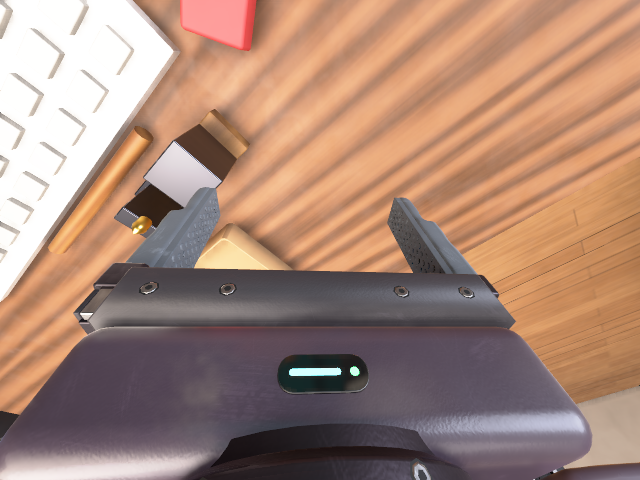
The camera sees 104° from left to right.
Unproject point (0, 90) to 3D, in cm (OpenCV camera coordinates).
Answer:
(-35.3, -16.5, 27.6)

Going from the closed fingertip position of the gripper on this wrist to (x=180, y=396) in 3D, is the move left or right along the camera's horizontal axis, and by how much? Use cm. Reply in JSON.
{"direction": "left", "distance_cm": 1.8}

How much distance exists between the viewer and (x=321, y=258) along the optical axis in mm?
487

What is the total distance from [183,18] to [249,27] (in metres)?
0.062

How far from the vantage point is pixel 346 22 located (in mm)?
284

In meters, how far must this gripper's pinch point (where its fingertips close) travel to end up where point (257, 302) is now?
0.103

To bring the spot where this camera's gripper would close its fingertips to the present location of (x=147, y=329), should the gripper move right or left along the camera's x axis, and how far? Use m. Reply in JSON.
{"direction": "left", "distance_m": 0.032}

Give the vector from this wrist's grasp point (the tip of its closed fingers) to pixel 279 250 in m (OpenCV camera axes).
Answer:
(-0.068, 0.041, 0.307)

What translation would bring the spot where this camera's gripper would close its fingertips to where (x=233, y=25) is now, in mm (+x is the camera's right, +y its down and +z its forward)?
(-75, -186, 79)

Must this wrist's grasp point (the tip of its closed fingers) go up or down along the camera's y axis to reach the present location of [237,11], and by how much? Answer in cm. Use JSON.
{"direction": "up", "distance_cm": 19.4}

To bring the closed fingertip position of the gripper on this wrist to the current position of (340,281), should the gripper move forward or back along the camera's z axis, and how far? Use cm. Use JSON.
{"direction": "back", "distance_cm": 8.6}

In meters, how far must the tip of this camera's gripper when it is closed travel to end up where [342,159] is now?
0.239

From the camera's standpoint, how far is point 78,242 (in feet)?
1.418

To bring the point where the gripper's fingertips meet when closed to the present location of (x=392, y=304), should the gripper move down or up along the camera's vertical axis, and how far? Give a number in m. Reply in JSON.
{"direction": "down", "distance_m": 0.040}

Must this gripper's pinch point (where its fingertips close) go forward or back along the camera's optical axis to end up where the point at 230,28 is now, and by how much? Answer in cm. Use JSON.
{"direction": "forward", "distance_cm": 8.1}

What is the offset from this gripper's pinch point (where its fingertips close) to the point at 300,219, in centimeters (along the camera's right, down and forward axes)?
(-2.6, -1.4, 27.0)

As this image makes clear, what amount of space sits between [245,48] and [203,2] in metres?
0.047

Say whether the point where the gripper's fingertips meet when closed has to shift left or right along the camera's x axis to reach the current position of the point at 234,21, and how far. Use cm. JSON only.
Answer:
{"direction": "left", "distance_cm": 7.4}

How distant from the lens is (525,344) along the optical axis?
6.3 centimetres

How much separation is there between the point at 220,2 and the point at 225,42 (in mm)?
29
